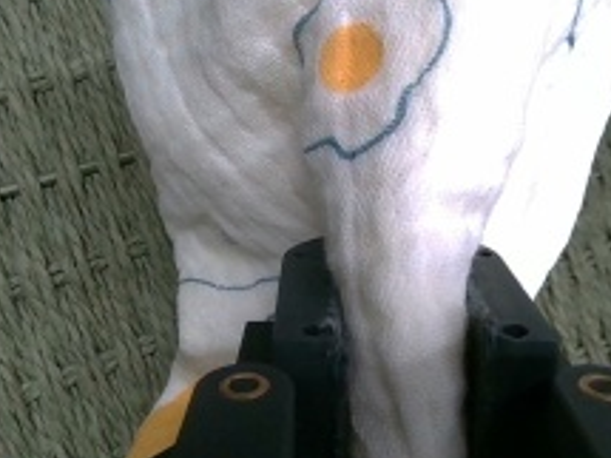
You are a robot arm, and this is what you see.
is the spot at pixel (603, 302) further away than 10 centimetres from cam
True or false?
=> True
